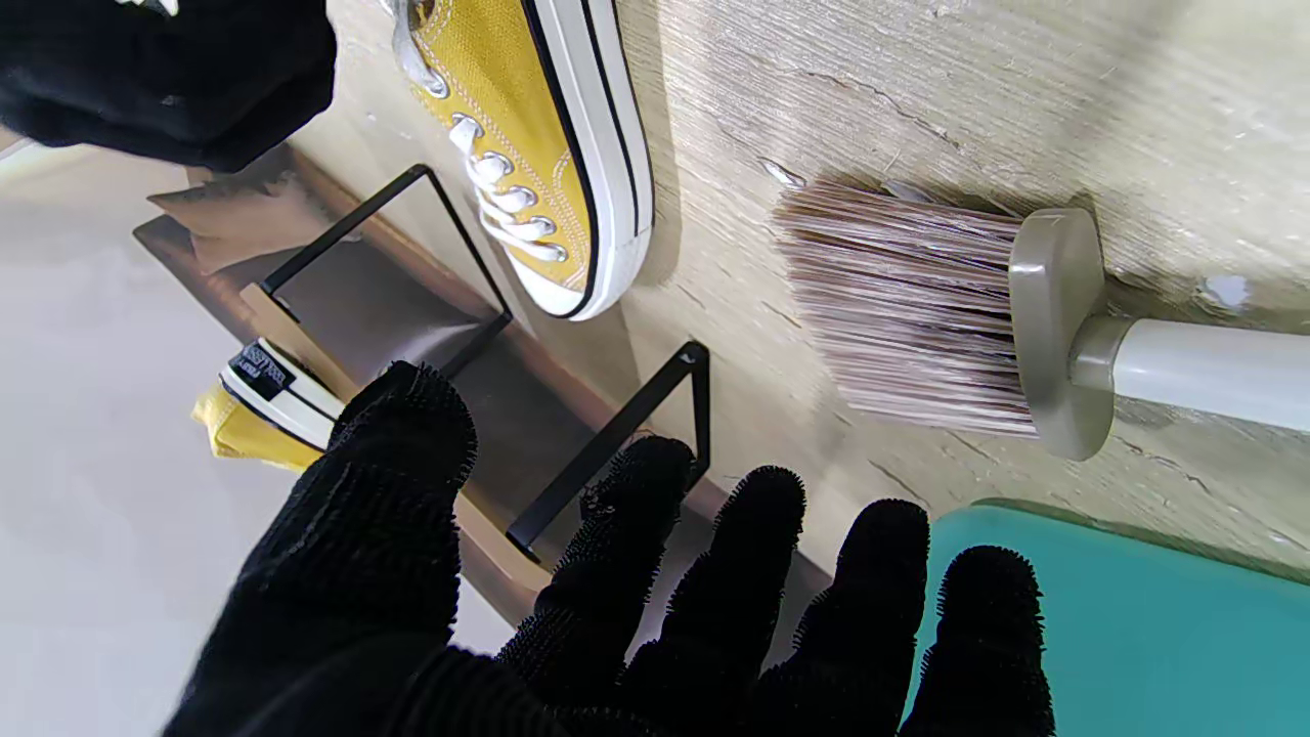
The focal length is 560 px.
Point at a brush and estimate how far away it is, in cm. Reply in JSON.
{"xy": [970, 341], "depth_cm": 15.6}
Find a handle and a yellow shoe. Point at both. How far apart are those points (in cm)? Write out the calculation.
Handle: at (1230, 372), depth: about 11.0 cm
Yellow shoe: at (516, 68), depth: about 17.4 cm
Gap in the image plane: about 18.4 cm
Depth gap = 17.4 - 11.0 = 6.4 cm
Total distance = sqrt(gap in the image plane^2 + depth gap^2) = sqrt(18.4^2 + 6.4^2) = 19.5 cm
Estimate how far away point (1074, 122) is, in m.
0.114
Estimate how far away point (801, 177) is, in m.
0.178
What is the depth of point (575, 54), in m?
0.177
